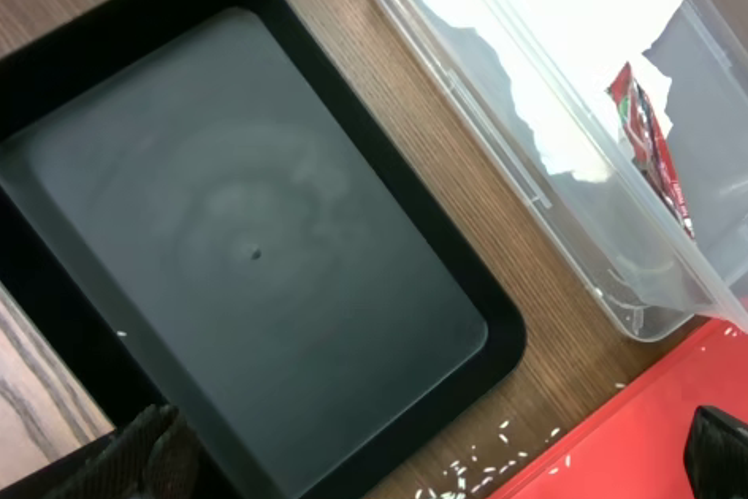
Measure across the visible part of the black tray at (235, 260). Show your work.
Physical size ≈ 28.3 cm
Opposite edges: (56, 31), (398, 462)
Apparent size = √((398 − 56)² + (462 − 31)²) = 550 px
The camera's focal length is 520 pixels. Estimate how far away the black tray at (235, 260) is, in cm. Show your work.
Depth = focal length × physical size ÷ apparent size = 520 × 28.3 ÷ 550 = 26.8 cm
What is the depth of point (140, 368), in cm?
27.4
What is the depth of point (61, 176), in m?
0.276
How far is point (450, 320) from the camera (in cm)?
30.7
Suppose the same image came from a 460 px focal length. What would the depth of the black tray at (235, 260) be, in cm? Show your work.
Depth = focal length × physical size ÷ apparent size = 460 × 28.3 ÷ 550 = 23.7 cm
